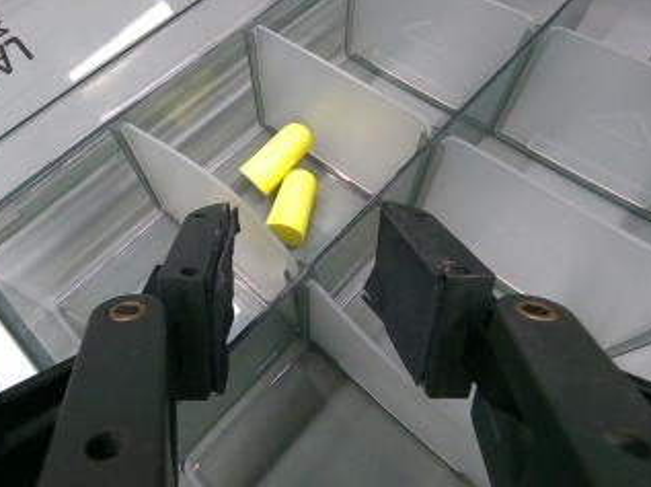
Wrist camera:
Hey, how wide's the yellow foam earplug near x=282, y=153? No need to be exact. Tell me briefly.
Looks like 1 centimetre.
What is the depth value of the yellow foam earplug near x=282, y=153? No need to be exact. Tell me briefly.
Maybe 14 centimetres.
